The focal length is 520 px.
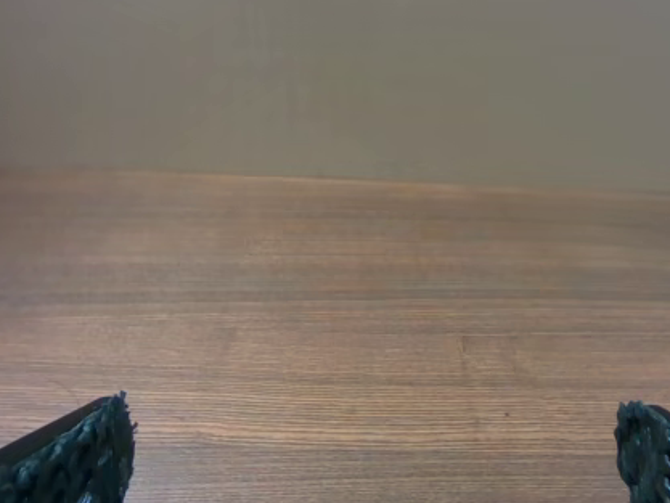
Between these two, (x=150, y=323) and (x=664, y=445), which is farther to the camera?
(x=150, y=323)

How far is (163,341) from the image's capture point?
38.3 centimetres

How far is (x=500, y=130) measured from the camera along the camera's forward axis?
1.921 ft

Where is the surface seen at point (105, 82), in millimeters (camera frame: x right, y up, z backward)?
(-250, 185, -592)

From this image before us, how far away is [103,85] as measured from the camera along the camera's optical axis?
593mm

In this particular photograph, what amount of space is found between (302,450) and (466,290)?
204 mm

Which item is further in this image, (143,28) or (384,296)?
(143,28)

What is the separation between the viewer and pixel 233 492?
27.9cm

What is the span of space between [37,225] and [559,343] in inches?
19.26

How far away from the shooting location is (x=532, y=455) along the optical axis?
29.3cm

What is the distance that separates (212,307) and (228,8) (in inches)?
12.50

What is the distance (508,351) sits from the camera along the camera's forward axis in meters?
0.369

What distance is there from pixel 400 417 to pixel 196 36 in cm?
44.6

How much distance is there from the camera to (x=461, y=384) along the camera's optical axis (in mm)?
341

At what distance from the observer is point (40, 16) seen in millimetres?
560

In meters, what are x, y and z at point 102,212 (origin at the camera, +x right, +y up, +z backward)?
(-0.235, 0.040, -0.555)

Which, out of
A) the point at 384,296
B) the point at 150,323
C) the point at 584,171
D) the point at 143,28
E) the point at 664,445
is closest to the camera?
the point at 664,445

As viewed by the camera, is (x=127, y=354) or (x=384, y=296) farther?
(x=384, y=296)

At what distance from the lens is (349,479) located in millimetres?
284

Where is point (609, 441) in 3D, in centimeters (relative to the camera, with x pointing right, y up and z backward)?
(16.6, -11.5, -29.9)

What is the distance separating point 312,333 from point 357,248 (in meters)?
0.129

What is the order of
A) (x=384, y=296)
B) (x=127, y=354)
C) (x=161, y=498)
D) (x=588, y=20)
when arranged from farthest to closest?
(x=588, y=20), (x=384, y=296), (x=127, y=354), (x=161, y=498)

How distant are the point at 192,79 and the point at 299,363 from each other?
1.211 feet
